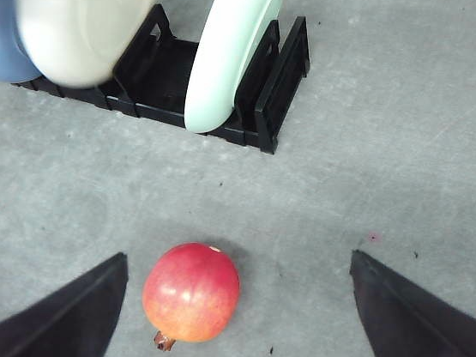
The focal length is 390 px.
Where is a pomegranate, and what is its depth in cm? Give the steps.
Location: (191, 292)
Endpoints: (142, 306), (239, 280)
Apparent size = √((239 - 142)² + (306 - 280)²) = 100 px
Real size ≈ 8.1 cm
Distance from the camera = focal length × real size / apparent size = 390 × 8.1 / 100 = 31.6 cm
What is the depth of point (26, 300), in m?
0.397
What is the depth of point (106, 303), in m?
0.105
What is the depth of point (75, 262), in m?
0.405
